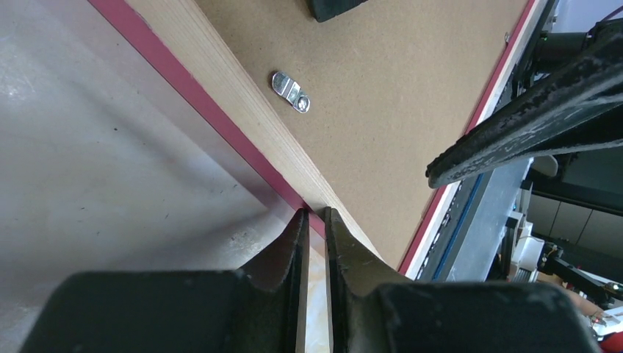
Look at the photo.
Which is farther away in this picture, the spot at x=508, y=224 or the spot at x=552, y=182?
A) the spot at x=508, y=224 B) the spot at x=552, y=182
B
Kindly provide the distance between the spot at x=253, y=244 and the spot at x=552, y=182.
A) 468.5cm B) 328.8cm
A
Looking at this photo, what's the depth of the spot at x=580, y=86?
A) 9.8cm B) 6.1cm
B
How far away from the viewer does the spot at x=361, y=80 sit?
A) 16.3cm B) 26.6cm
A
